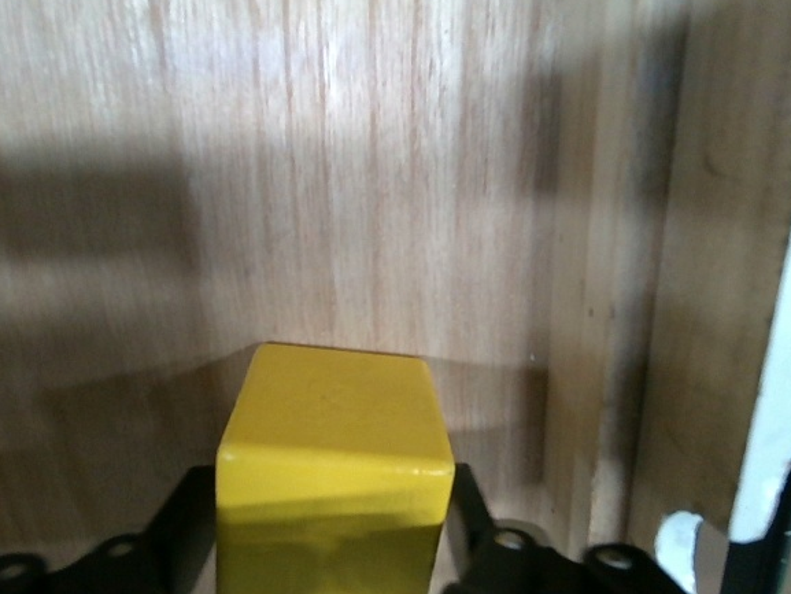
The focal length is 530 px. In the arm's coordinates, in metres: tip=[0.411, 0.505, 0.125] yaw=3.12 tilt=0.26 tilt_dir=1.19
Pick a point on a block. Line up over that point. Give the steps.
Block: at (333, 489)
Where the gripper would land: (330, 484)
Offset right in the image: about 0.007 m
Offset up in the image: about 0.032 m
Image right, in the arm's axes = (cos(yaw), sin(yaw)) = (cos(3.12), sin(3.12)) = (-1.000, 0.022)
Image up, in the arm's axes = (-sin(yaw), cos(yaw)) = (-0.022, -1.000)
Move = offset right * image right + offset up * image up = 0.007 * (-1.000, 0.022) + 0.032 * (-0.022, -1.000) = (-0.008, -0.032) m
New position = tip + move = (0.411, 0.505) + (-0.008, -0.032) = (0.403, 0.473) m
Distance to move = sqrt((-0.008)^2 + (-0.032)^2) = 0.033 m
Lined up before the move (within 0.02 m)? 0.033 >= 0.02, so no
